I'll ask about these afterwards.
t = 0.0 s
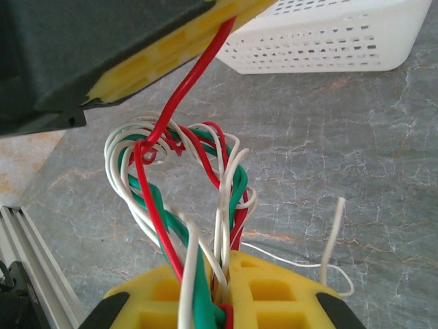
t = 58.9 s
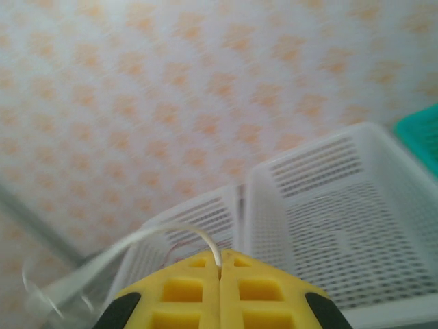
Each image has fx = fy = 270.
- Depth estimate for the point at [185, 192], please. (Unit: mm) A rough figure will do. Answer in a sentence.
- The distance between the camera and the point at [185, 192] comes out to 704 mm.
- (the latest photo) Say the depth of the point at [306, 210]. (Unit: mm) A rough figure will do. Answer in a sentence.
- The z-distance from the camera to the point at [306, 210] is 537 mm.
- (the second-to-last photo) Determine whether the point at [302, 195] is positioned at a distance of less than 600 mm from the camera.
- yes
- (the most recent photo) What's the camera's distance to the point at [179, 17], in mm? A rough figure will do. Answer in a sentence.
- The point at [179, 17] has a depth from the camera of 488 mm.
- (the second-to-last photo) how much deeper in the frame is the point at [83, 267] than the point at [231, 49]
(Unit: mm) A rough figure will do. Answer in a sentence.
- Behind the point at [231, 49], at a greater camera distance, sits the point at [83, 267], by 69 mm.
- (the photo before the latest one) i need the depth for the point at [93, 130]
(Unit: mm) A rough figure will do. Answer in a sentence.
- The point at [93, 130] appears at a camera distance of 527 mm.
